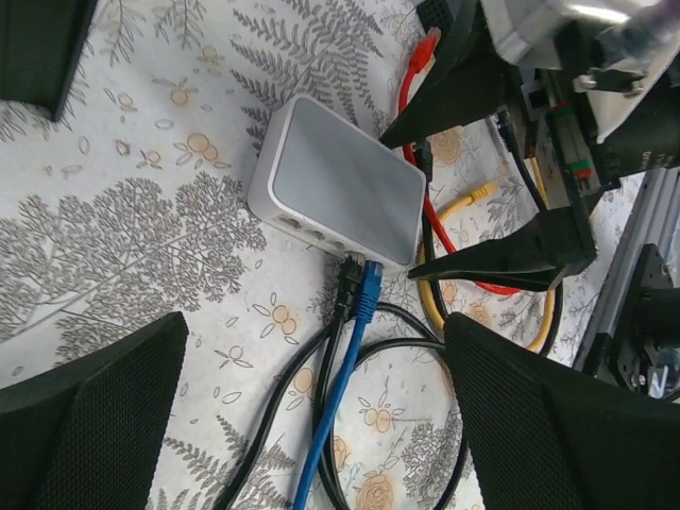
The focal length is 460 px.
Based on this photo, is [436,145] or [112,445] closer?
[112,445]

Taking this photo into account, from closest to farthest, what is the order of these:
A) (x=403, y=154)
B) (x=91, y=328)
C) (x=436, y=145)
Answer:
(x=91, y=328) < (x=403, y=154) < (x=436, y=145)

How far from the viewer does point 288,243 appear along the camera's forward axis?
24.7 cm

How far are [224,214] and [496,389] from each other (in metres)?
0.161

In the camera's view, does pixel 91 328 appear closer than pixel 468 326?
No

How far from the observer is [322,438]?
0.229 metres

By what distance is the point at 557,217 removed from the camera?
0.173 metres

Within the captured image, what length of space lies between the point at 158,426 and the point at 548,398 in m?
0.096

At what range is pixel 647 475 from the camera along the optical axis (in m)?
0.059

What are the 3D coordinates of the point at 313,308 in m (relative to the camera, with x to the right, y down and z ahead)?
(-0.015, 0.029, 0.250)

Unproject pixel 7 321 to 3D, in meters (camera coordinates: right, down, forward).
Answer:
(-0.124, 0.025, 0.164)

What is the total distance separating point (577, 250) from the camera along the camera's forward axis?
0.559 feet

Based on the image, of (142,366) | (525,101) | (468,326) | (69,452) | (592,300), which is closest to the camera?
(69,452)

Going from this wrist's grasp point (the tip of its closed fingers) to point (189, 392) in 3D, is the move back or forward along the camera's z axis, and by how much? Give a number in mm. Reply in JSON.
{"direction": "forward", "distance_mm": 52}

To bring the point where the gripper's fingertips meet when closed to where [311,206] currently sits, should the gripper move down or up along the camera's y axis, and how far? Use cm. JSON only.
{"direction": "up", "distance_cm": 4.5}

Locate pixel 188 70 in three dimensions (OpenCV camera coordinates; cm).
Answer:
(-7.7, -9.3, 22.9)

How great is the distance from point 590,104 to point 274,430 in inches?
7.76

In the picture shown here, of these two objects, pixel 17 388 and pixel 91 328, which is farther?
pixel 91 328

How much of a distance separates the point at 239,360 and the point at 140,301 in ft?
0.178

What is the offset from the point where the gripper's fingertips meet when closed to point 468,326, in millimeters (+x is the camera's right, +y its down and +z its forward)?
(44, 0, -19)

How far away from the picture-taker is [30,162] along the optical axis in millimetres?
178

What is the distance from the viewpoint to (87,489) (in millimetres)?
84

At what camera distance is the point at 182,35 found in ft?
0.754

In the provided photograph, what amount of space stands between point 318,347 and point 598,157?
0.156m

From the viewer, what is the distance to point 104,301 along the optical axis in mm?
186

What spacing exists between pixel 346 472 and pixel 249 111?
203mm

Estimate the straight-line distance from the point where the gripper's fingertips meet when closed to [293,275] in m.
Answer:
0.099
